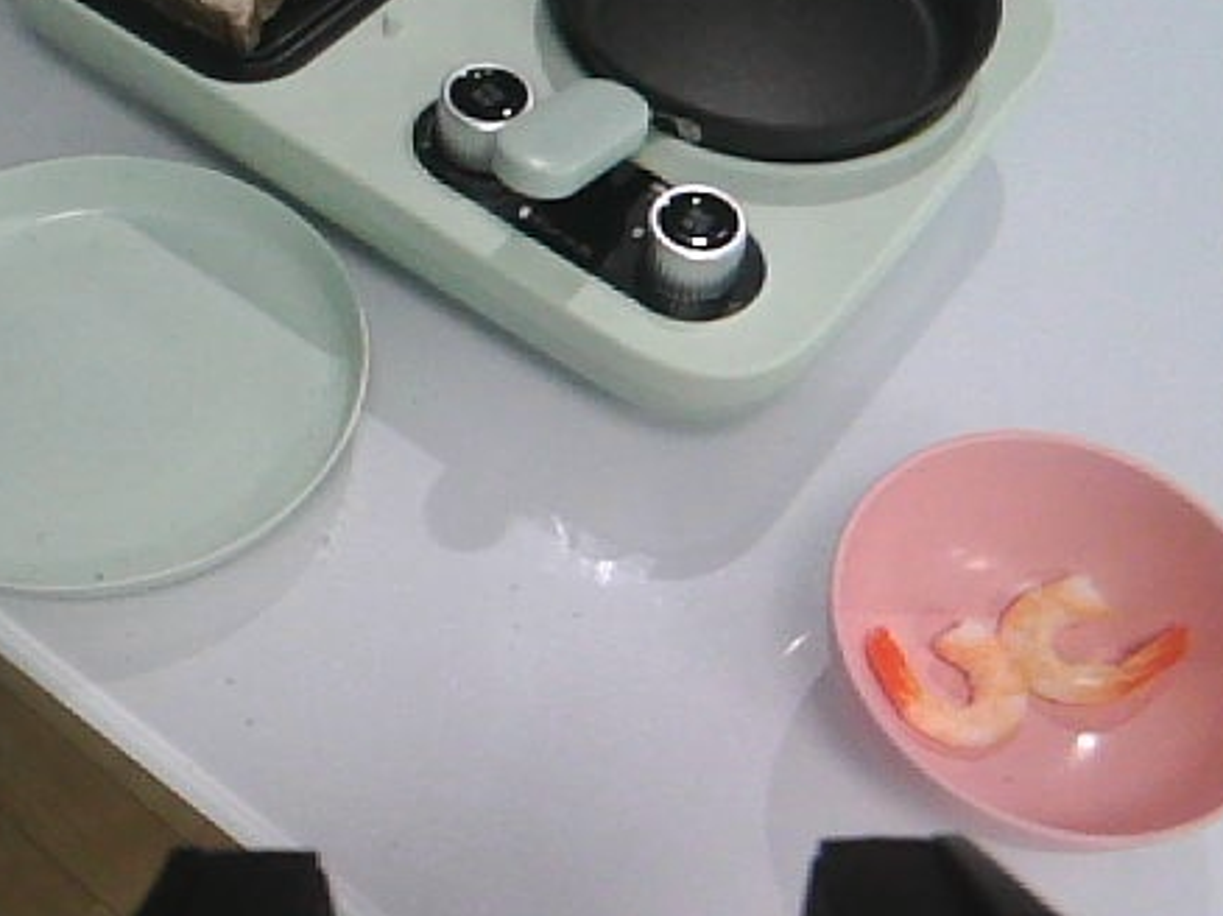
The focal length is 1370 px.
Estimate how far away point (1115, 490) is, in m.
0.43
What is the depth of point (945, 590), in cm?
44.9
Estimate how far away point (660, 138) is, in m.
0.48
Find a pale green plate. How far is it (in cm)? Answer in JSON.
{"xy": [87, 375], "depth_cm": 47.8}
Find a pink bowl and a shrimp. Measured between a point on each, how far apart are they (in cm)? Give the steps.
Pink bowl: pixel (987, 515), depth ≈ 44.1 cm
Shrimp: pixel (975, 724), depth ≈ 42.9 cm
Offset across the image ≈ 6.6 cm
Depth offset = 44.1 − 42.9 = 1.2 cm
Straight-line distance = √(offset across the image² + depth offset²) = √(6.6² + 1.2²) = 6.7 cm
